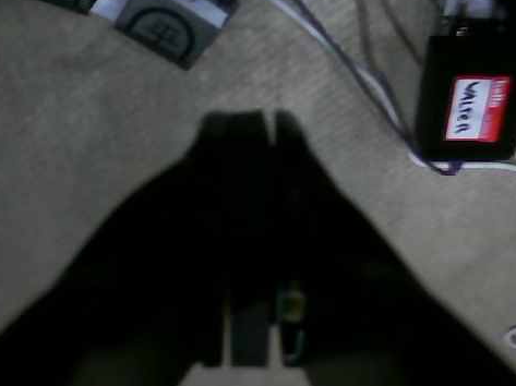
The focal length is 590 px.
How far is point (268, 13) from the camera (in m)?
0.627
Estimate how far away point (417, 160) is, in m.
0.750
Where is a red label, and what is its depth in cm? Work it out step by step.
Location: (472, 103)
Opposite edges: (470, 141), (483, 75)
Size in pixels = √((483 − 470)² + (141 − 75)²) = 67 px
True size ≈ 6.8 cm
Distance = focal length × true size ÷ size in pixels = 590 × 6.8 ÷ 67 = 59.9 cm
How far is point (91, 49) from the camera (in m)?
0.643
